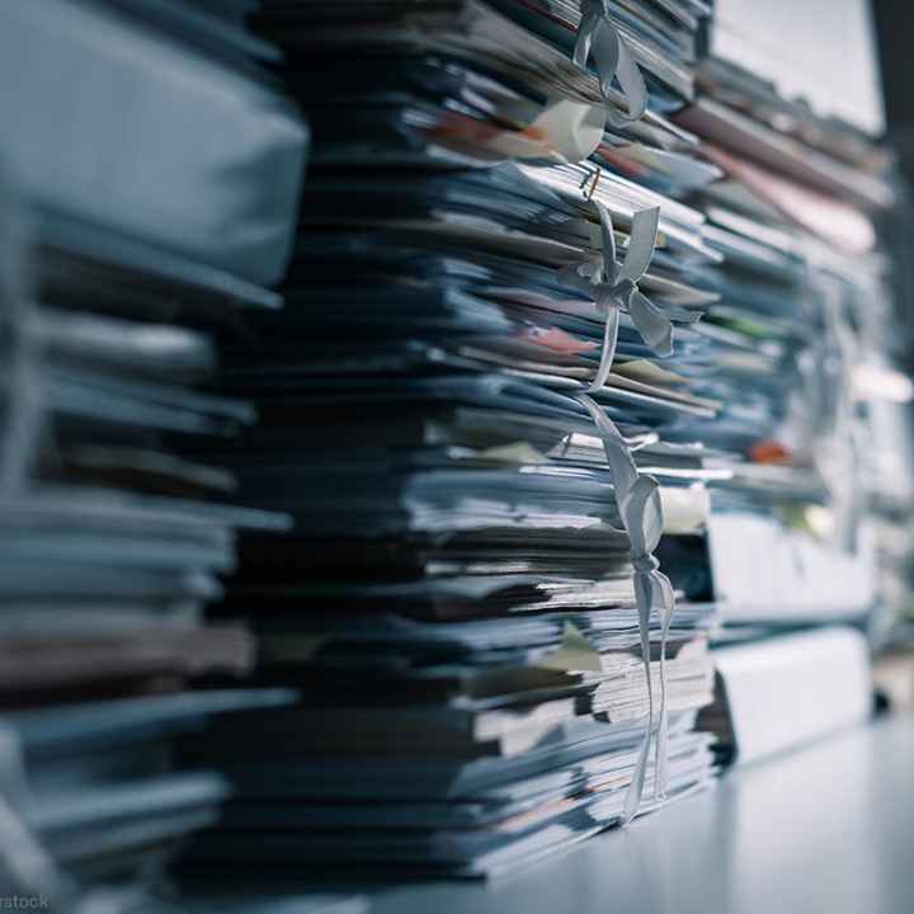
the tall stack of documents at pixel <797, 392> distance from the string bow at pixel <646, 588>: 1.5 feet.
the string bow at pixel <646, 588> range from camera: 3.6 feet.
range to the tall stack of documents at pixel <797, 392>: 4.9 feet.
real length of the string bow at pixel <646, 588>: 0.7 feet.
